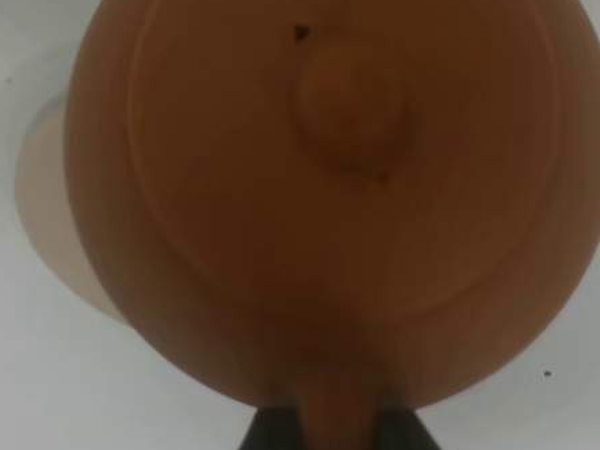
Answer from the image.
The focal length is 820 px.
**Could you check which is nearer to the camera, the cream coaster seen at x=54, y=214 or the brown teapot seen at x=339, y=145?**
the brown teapot

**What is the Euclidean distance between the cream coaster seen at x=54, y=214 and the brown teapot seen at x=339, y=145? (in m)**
~0.144 m

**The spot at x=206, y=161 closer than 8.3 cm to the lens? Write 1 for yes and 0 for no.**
0

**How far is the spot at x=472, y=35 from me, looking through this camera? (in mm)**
~136 mm

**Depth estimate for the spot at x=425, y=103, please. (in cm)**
~13.5 cm

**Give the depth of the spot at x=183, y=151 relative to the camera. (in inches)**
~5.1 in

